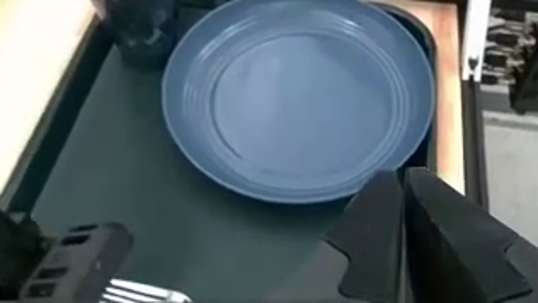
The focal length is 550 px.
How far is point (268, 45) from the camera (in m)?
0.579
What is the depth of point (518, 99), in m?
0.739
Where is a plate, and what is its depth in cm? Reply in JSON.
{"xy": [300, 80], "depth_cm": 55.9}
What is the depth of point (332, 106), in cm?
54.2
